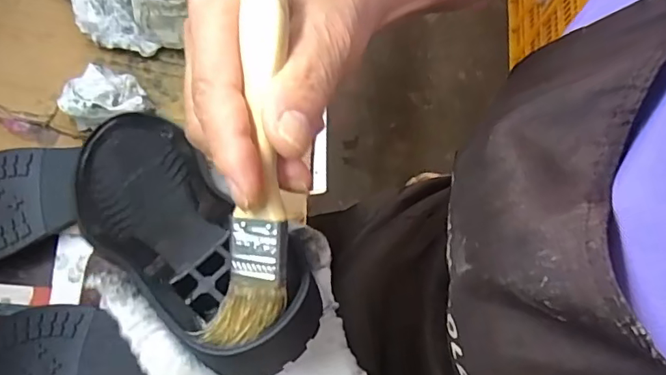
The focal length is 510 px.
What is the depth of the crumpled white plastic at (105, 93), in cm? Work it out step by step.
Opposite edges: (58, 107), (138, 82)
Real span ~ 6.9 cm
Apparent span = sqrt((138 - 58)**2 + (107 - 82)**2) = 84 px
Depth = focal length * real span / apparent span = 510 * 6.9 / 84 = 41.9 cm
